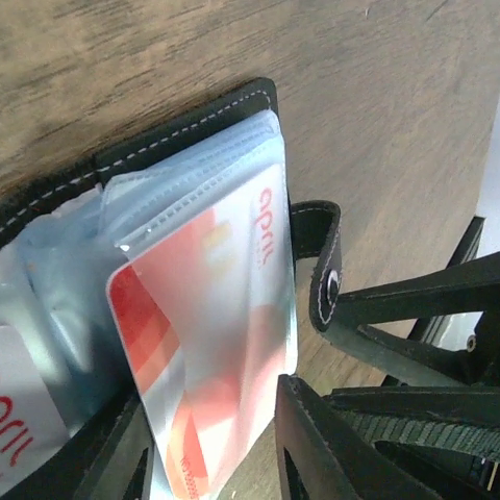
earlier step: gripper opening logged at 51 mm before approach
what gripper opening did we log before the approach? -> It was logged at 51 mm.
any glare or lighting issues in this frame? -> Yes, there's some glare and washed-out color on the plastic sleeves, and the far right edge is bright.
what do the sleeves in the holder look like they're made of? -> They look like clear, flexible plastic.
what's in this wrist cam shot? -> A black gripper is at an open dark card holder with clear plastic sleeves holding red, orange and white cards, on a wood-look surface.
Relative to the gripper's current aim, how far over and up or down is the card near x=208, y=314? -> Move 0.001 meters to the left and 0.023 meters up.
